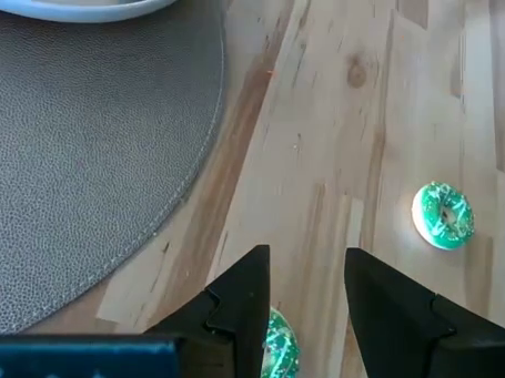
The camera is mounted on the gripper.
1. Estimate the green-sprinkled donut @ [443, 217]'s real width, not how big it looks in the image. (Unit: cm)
Around 5 centimeters across.
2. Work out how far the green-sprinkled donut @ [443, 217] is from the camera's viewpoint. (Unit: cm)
The green-sprinkled donut @ [443, 217] sits about 25 centimeters away.
